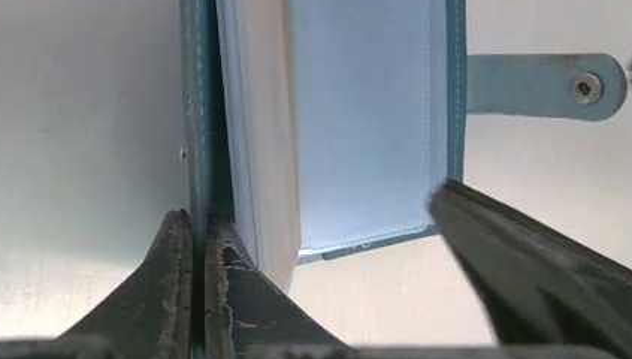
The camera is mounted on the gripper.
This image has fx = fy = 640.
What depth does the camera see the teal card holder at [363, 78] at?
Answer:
It's 20.1 cm away.
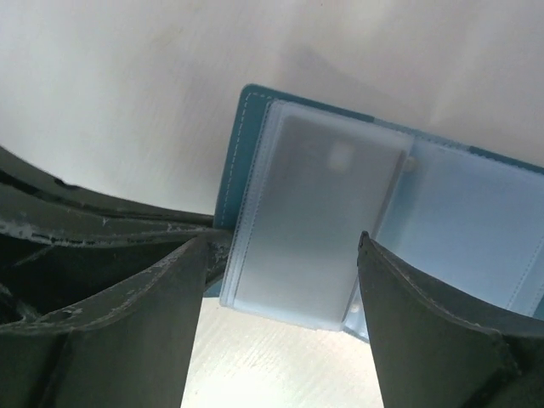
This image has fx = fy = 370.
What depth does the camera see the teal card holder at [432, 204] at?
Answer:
It's 15.5 cm away.
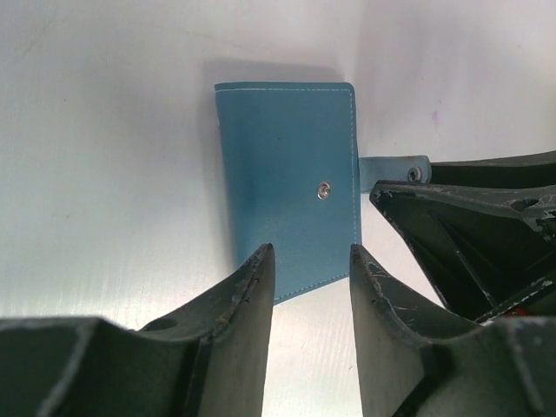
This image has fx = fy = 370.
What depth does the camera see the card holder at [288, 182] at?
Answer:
It's 18.2 cm away.
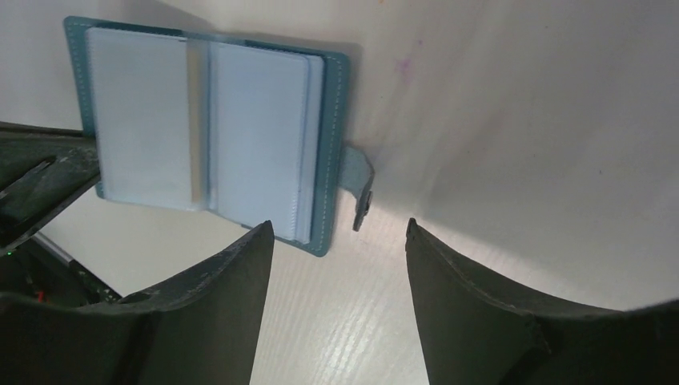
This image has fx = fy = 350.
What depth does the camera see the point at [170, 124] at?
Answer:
It's 18.5 cm away.
